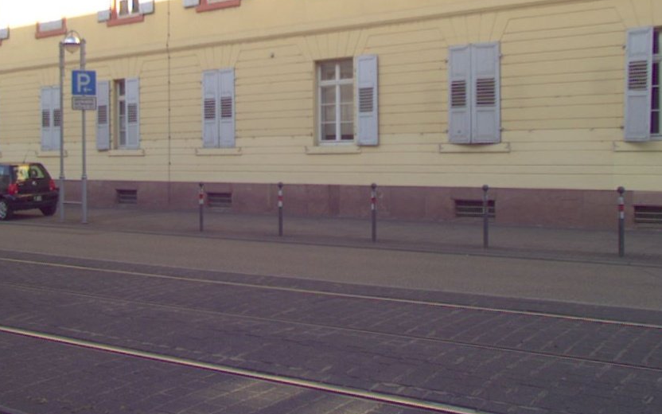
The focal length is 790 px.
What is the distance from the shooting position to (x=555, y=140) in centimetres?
1617

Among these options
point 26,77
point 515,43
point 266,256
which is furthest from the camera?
point 26,77

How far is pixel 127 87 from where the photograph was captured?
22.4 m

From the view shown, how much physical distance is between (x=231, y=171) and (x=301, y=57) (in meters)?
3.52

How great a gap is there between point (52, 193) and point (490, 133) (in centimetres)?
1126

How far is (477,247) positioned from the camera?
13642 mm

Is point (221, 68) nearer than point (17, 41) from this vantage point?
Yes

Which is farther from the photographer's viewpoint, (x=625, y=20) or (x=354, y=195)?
(x=354, y=195)

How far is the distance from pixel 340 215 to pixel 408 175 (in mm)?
1953

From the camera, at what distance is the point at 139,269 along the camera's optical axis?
10.3 m

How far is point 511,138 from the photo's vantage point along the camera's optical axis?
655 inches

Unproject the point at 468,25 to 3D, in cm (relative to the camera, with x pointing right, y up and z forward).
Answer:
(284, 371, 1694)

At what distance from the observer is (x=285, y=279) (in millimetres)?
9280

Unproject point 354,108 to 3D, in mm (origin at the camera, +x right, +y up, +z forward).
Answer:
(520, 2219, 18462)

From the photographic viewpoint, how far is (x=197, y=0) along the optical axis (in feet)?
68.2

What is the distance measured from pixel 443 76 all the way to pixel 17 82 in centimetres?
1516

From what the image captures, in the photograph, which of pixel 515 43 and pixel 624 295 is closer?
pixel 624 295

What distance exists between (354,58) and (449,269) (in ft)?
27.8

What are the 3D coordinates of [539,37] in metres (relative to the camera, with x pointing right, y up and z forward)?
(4.06, 3.29, 16.20)

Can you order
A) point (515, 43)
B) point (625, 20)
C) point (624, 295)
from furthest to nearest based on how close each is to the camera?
point (515, 43)
point (625, 20)
point (624, 295)

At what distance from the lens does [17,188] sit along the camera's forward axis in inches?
768

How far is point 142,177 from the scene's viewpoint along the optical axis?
2230 centimetres

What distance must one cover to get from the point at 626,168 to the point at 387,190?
4.88 m
